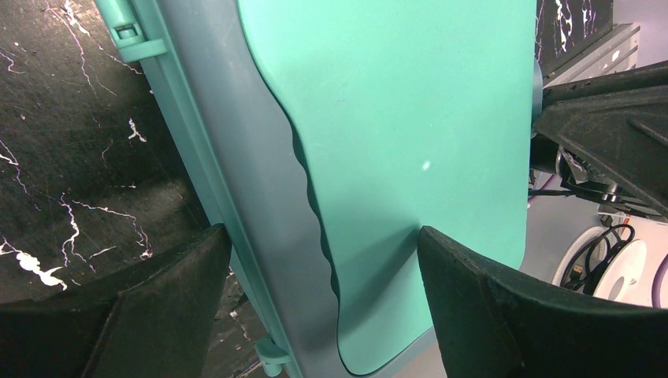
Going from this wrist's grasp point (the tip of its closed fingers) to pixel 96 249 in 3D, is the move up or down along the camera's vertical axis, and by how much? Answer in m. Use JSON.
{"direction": "down", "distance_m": 0.020}

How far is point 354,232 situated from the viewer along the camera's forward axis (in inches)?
4.98

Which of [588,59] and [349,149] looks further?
[588,59]

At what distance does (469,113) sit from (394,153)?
0.142 feet

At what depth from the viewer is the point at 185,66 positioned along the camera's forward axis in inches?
3.38

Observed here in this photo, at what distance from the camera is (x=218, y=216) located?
0.123 meters

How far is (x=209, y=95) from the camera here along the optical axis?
8.9 cm

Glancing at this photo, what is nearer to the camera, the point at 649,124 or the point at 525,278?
the point at 525,278

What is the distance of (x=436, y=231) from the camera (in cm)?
13.3

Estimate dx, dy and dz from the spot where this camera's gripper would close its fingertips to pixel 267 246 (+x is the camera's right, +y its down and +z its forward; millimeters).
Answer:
(-17, 0, -39)

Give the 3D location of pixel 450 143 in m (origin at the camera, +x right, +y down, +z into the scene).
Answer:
(0.051, -0.020, 0.141)

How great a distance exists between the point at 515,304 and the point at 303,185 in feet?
0.218

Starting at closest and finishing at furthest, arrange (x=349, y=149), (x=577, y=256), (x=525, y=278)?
(x=525, y=278), (x=349, y=149), (x=577, y=256)

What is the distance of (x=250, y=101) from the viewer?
9.3 centimetres

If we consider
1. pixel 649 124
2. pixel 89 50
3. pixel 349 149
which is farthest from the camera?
pixel 89 50

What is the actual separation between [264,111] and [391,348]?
122mm

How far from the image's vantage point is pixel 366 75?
11.0 cm

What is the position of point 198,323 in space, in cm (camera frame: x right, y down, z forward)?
(-4.3, 4.4, 11.3)

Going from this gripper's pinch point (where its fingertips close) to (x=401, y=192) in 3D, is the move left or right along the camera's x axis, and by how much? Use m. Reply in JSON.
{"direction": "right", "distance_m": 0.031}

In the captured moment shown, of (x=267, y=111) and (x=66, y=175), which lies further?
(x=66, y=175)

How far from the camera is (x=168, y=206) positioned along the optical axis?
23.8 centimetres

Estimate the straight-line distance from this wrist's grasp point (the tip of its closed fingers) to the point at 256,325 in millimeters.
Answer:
201

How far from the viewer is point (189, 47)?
8.3 centimetres

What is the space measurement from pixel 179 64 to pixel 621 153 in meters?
0.186

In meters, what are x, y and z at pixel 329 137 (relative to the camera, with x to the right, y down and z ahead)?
(0.001, -0.018, 0.109)

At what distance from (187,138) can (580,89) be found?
18.8 centimetres

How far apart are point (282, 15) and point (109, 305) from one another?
7.9 cm
